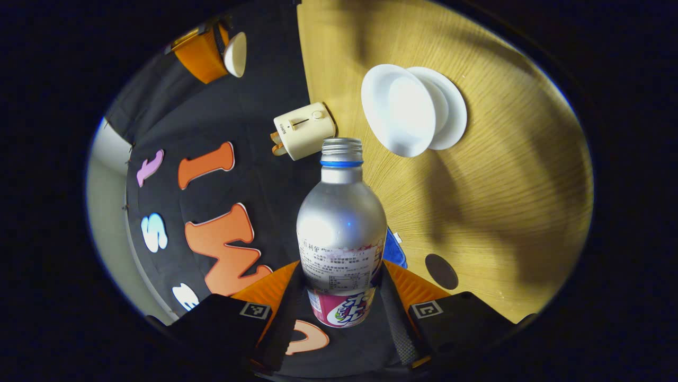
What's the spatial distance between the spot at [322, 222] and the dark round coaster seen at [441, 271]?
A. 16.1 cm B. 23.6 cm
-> B
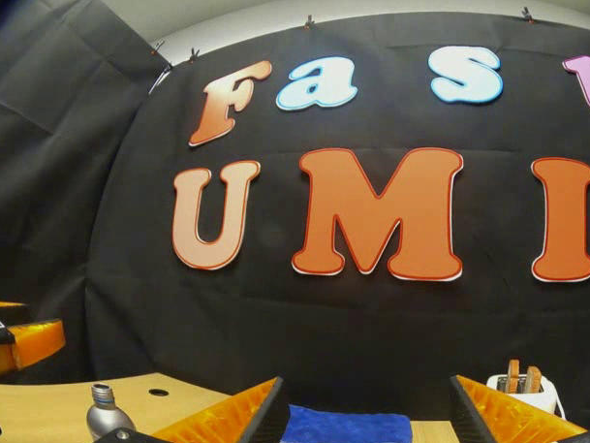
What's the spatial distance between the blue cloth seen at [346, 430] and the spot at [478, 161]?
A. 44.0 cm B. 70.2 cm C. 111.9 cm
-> B
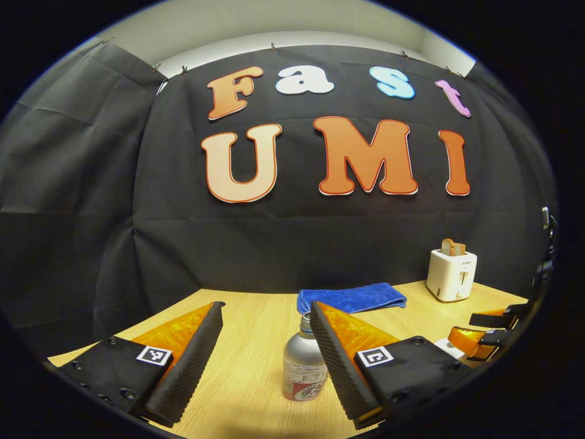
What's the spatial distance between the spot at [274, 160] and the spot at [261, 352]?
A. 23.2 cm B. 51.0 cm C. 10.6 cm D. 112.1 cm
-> B
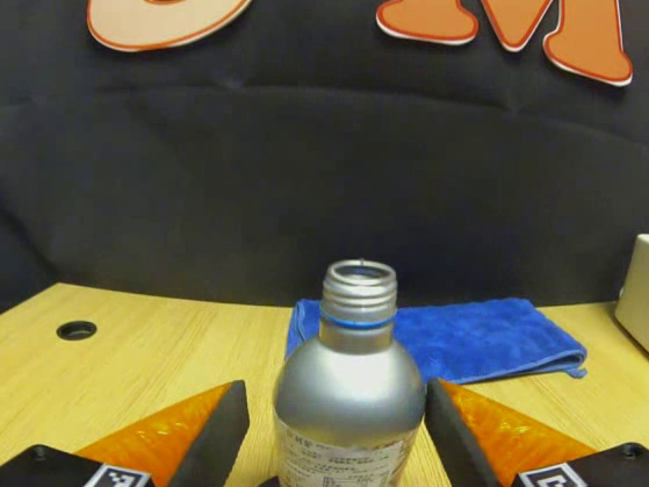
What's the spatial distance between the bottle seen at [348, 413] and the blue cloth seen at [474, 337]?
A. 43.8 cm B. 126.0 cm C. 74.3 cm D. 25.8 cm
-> D
